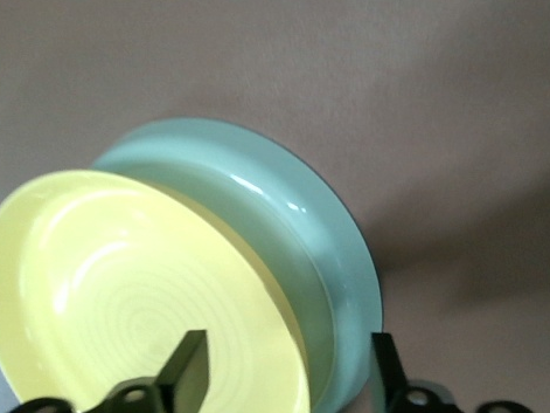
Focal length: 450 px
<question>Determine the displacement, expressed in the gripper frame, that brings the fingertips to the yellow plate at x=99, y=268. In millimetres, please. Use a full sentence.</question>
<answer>To touch the yellow plate, the robot must shift its gripper 103 mm left, 12 mm up and 70 mm forward.</answer>
